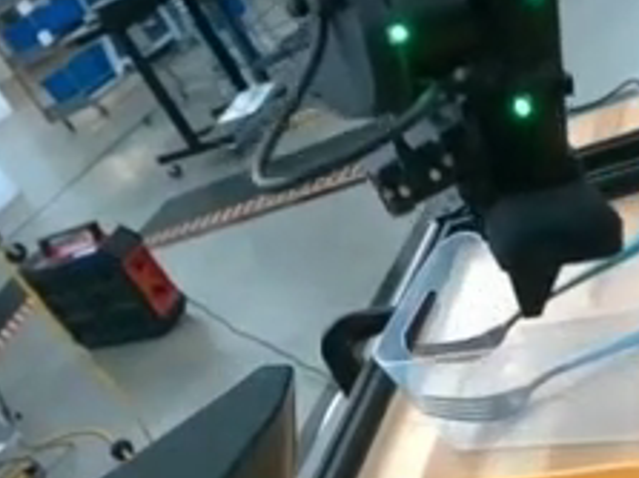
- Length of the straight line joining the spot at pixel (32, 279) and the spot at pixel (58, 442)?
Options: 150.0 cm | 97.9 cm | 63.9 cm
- 63.9 cm
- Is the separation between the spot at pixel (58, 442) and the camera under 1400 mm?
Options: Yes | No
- No
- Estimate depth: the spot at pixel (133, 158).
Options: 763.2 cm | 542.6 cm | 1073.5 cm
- 542.6 cm
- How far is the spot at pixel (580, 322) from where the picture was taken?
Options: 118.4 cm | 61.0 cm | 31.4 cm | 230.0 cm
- 61.0 cm
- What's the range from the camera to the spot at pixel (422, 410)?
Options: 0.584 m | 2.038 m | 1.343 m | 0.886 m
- 0.584 m
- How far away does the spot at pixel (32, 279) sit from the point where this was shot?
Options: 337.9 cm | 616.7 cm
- 337.9 cm
